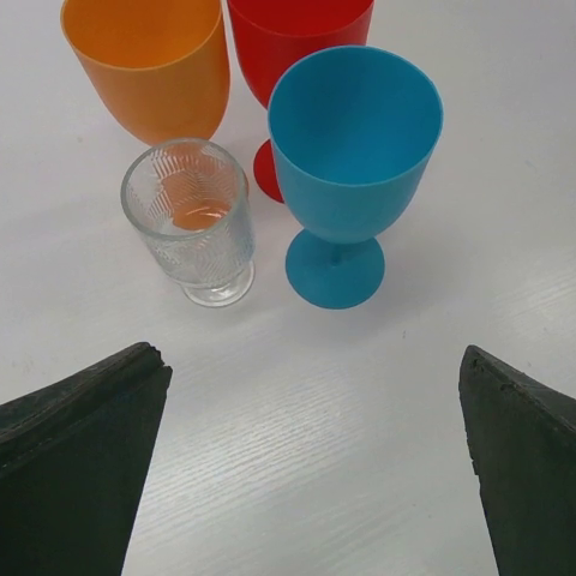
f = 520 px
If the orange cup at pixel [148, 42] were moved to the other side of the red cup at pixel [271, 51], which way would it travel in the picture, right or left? right
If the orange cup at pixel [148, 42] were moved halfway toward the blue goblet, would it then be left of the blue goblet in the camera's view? yes
